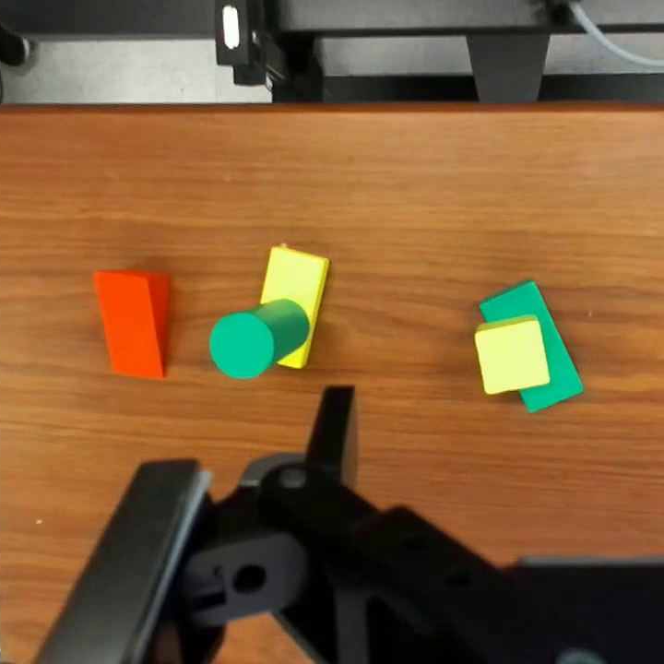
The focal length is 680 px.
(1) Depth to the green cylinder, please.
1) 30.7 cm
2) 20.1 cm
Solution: 1
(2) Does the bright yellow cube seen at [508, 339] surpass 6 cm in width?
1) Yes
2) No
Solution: 2
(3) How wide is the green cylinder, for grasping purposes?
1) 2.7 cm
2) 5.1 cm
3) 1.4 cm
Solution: 1
